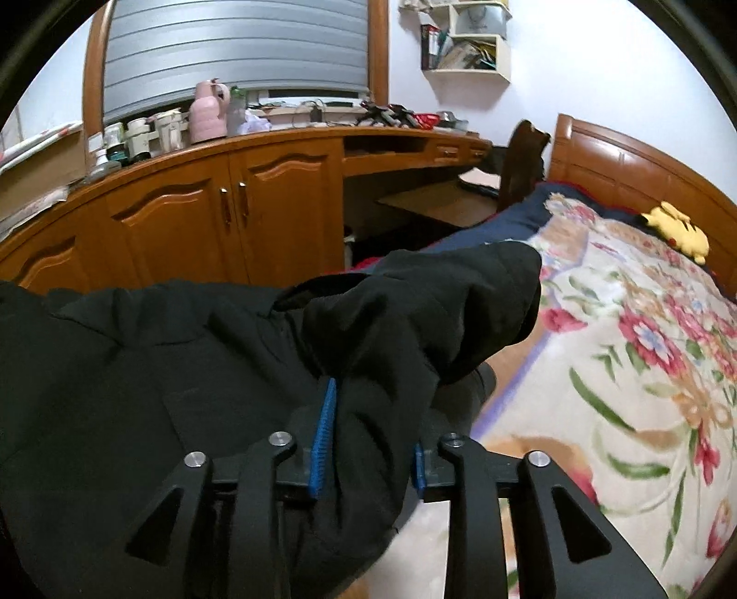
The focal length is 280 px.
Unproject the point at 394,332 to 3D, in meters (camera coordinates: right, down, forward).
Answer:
(0.009, 0.007, 0.107)

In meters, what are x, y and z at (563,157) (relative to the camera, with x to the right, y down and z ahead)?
(0.955, -0.768, 1.065)

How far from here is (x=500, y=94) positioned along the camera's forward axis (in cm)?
119.3

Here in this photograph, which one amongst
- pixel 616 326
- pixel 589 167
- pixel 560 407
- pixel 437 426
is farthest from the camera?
pixel 589 167

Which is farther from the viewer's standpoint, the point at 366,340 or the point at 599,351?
the point at 599,351

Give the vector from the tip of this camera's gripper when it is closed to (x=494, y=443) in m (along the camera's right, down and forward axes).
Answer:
(0.083, 0.051, 0.043)

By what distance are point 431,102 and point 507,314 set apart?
191.7 centimetres

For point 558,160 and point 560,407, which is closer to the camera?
point 560,407

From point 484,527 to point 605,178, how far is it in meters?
1.579

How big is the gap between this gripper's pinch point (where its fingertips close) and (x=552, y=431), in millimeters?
152

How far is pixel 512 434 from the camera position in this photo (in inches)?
7.00

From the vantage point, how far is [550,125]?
43.35 inches

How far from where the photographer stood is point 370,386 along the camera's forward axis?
103 mm

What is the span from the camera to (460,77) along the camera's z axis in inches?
50.19

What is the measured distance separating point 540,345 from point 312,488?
0.915 feet

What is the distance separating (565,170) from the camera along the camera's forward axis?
1071 mm

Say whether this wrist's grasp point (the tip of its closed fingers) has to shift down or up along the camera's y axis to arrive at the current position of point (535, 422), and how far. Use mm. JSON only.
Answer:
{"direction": "down", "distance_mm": 45}

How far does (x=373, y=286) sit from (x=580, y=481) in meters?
0.189

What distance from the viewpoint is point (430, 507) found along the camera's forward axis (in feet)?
0.449

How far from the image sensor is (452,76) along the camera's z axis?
4.271 feet

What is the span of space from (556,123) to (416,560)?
171.1 centimetres

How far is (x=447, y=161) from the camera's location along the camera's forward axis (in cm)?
116.3

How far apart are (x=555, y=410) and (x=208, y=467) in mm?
235

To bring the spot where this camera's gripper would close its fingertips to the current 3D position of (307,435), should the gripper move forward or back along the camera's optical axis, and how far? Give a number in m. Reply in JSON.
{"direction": "back", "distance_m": 0.049}

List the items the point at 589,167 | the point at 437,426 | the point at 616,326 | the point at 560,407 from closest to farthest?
1. the point at 437,426
2. the point at 560,407
3. the point at 616,326
4. the point at 589,167

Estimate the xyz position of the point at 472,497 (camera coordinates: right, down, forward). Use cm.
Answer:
(2.3, 4.1, 5.4)
